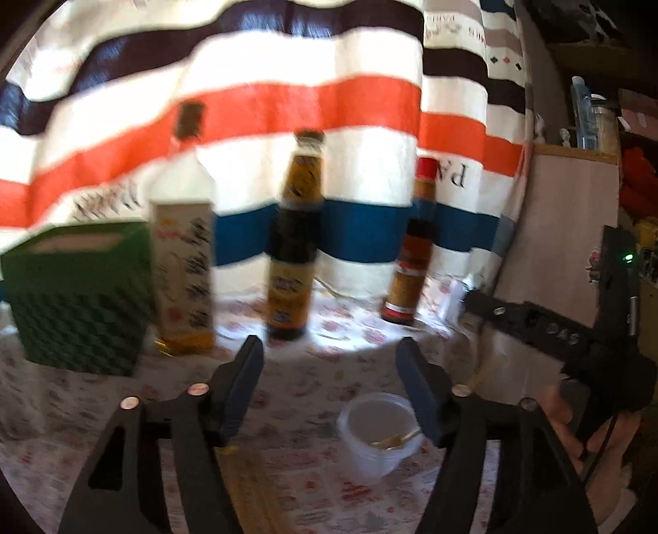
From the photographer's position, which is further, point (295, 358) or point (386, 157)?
point (295, 358)

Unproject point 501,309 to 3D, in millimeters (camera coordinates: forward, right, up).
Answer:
(150, 126, -25)

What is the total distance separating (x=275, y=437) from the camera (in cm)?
30.0

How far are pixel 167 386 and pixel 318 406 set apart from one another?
0.20m

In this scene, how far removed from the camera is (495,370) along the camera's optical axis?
35.3 centimetres

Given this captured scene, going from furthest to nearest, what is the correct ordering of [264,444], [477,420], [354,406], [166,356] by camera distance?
[264,444]
[354,406]
[166,356]
[477,420]

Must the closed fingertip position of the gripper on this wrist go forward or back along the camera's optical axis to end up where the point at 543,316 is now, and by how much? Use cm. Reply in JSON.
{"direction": "back", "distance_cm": 2.3}

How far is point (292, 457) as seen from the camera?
0.889 ft

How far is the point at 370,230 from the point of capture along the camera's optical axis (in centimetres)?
25.3

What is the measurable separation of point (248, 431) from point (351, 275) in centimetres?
24.7

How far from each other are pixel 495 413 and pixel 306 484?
281 mm

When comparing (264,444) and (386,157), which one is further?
(264,444)

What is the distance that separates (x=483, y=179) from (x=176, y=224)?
42.7 cm

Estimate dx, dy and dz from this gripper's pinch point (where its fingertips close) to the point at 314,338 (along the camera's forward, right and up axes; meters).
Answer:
(0.181, -0.016, -0.046)

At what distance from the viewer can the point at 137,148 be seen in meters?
0.20

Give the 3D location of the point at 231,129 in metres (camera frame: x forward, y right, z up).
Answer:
(0.212, -0.097, 0.147)

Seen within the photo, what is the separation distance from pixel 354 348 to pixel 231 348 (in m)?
0.15

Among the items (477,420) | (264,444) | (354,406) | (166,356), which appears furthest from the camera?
(264,444)

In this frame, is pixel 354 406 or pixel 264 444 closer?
pixel 354 406

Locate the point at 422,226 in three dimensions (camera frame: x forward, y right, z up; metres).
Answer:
(0.339, 0.136, 0.068)

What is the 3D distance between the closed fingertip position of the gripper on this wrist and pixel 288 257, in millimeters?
152

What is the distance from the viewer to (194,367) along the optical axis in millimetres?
225

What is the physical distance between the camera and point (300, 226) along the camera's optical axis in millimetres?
260

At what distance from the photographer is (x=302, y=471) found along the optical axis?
25.1 centimetres

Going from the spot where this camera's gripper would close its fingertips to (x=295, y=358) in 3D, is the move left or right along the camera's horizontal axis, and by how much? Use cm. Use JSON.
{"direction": "left", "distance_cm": 3.6}

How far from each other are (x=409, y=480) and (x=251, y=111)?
482mm

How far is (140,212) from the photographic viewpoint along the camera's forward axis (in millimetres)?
221
